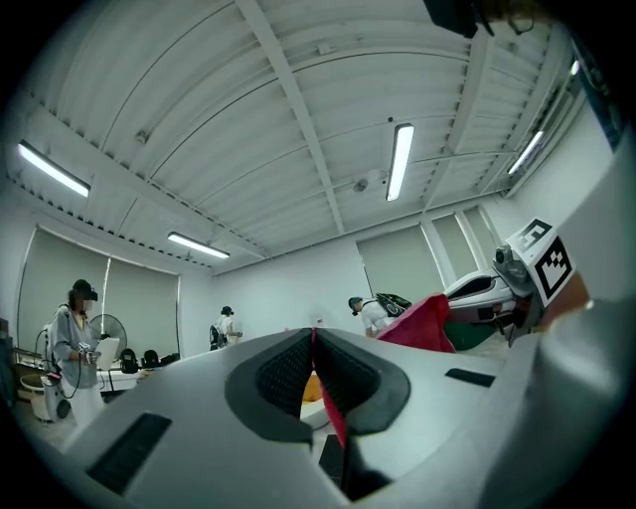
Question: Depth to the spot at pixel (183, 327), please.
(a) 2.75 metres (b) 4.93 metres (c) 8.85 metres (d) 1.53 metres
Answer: a

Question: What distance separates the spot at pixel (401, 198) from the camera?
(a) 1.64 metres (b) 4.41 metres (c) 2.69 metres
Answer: c

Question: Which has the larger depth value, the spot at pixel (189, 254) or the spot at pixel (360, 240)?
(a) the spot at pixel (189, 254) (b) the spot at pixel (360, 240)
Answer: b

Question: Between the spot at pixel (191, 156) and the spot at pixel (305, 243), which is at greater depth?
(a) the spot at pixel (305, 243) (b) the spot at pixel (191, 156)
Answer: a

